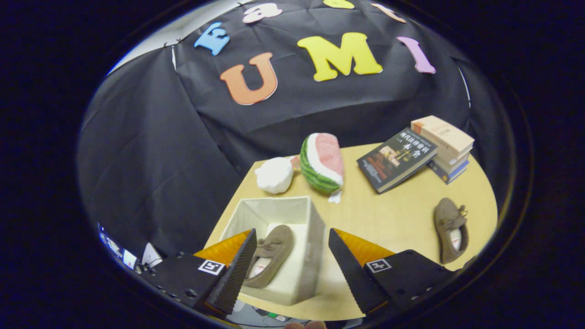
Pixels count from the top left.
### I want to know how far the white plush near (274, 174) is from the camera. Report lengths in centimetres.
50.3 cm

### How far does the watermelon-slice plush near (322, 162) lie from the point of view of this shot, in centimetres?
44.0 cm

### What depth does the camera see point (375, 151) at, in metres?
0.485 m

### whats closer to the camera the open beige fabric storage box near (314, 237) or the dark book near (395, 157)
The open beige fabric storage box

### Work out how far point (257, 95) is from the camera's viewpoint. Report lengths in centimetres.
66.8 cm

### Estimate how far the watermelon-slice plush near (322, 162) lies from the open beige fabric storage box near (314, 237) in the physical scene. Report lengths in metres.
0.255 m

